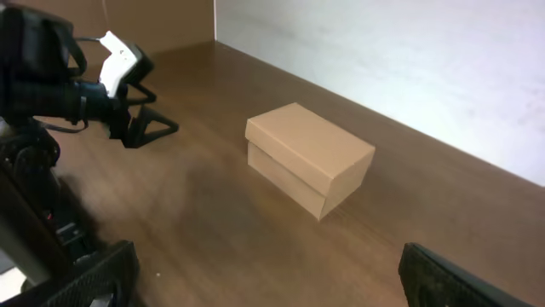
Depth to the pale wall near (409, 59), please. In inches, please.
27.3 inches

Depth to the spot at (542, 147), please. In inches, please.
23.0 inches

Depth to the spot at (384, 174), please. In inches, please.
23.4 inches

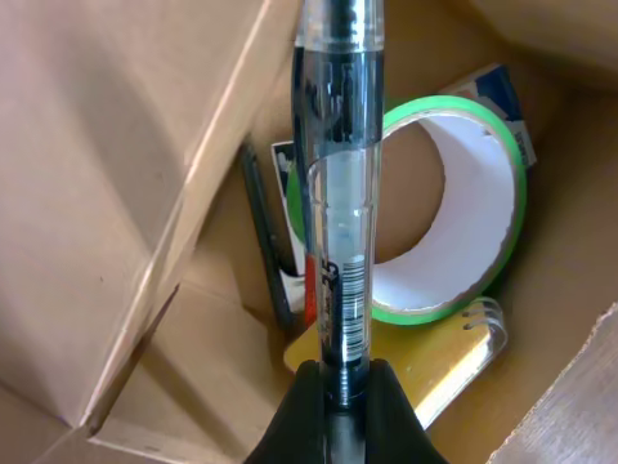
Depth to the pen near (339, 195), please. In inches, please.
2.7 inches

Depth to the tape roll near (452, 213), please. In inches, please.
7.9 inches

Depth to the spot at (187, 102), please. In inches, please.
4.2 inches

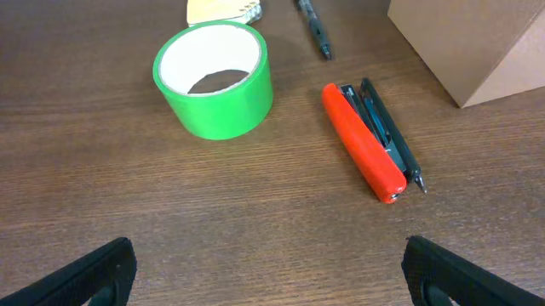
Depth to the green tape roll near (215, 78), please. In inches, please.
10.5 inches

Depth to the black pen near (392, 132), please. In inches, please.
8.0 inches

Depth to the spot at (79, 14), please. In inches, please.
13.6 inches

